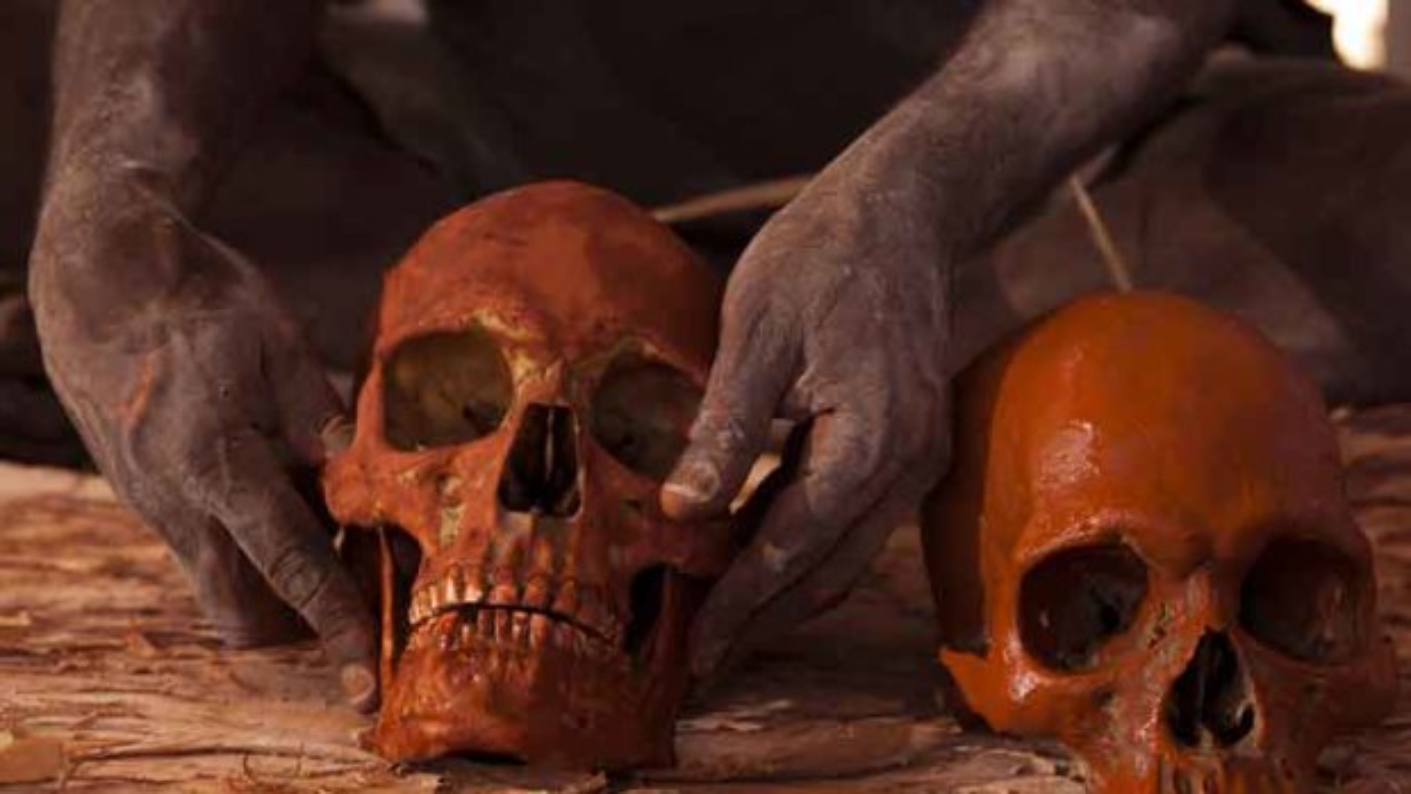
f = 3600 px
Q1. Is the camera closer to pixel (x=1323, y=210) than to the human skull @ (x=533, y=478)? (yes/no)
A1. No.

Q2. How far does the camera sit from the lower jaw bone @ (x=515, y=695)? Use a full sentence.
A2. The camera sees the lower jaw bone @ (x=515, y=695) at a depth of 1.25 m.

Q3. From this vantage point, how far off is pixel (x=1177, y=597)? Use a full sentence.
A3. The distance between the camera and pixel (x=1177, y=597) comes out to 1.28 m.

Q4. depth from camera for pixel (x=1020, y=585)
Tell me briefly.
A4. Measured from the camera, pixel (x=1020, y=585) is 1.31 m away.

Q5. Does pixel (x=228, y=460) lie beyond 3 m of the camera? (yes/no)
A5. No.

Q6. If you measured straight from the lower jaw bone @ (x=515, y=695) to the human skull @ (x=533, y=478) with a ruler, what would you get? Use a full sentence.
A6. The direct distance between the lower jaw bone @ (x=515, y=695) and the human skull @ (x=533, y=478) works out to 0.10 m.

